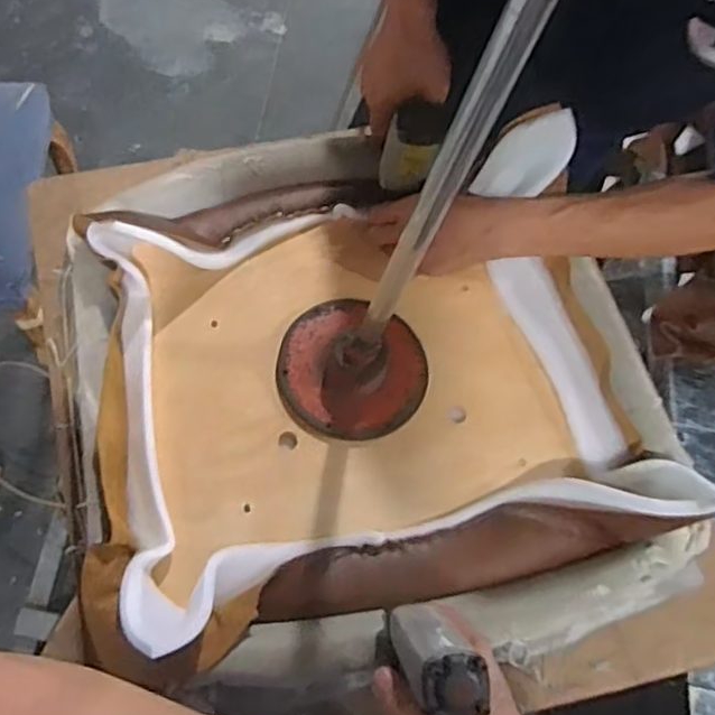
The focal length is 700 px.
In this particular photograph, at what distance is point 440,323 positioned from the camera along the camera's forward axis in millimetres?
747

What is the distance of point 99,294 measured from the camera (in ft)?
2.223

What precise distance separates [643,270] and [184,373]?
0.904 m

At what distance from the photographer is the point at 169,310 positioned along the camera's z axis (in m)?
0.705

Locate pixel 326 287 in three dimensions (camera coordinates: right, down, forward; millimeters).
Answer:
(-40, -73, 732)

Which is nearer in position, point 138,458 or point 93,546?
point 93,546

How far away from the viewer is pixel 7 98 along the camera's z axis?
118.3 cm

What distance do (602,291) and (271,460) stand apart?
384mm

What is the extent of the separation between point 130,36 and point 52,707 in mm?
2379

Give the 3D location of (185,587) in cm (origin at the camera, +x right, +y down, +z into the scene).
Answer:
(-15.8, 20.5, 61.0)

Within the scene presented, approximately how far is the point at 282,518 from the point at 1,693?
0.333 m

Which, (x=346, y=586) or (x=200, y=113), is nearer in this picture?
(x=346, y=586)

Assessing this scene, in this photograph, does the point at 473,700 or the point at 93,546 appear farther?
the point at 93,546

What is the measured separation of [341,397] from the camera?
681mm

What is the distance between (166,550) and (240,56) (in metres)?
2.059

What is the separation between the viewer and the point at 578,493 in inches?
26.46

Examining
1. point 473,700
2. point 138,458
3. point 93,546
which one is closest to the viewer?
point 473,700

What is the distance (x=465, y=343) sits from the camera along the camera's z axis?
2.442 ft

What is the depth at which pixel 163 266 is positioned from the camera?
0.733 m

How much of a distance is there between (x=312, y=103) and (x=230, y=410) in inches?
70.79

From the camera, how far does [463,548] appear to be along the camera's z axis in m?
0.667

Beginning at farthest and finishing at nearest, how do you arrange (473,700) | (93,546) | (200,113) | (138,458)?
(200,113) → (138,458) → (93,546) → (473,700)

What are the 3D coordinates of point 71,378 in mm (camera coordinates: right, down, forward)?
(-304, 21, 696)
